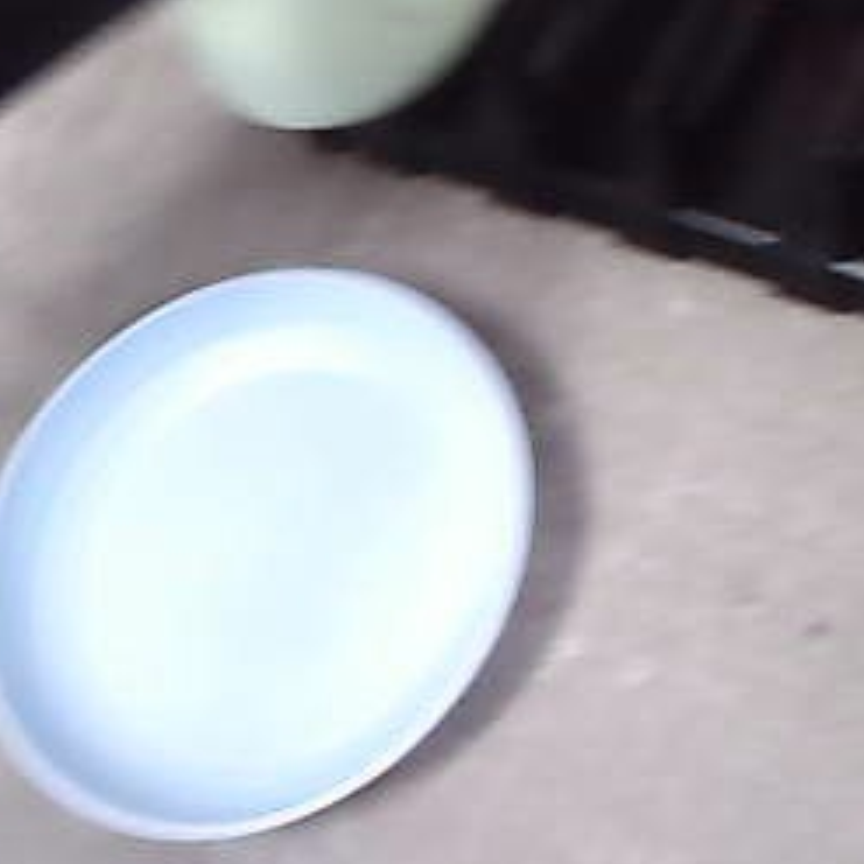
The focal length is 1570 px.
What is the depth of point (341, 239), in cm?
57.6
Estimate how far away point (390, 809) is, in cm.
48.7
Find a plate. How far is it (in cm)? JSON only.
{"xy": [253, 550], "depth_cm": 53.2}
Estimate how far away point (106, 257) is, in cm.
61.0
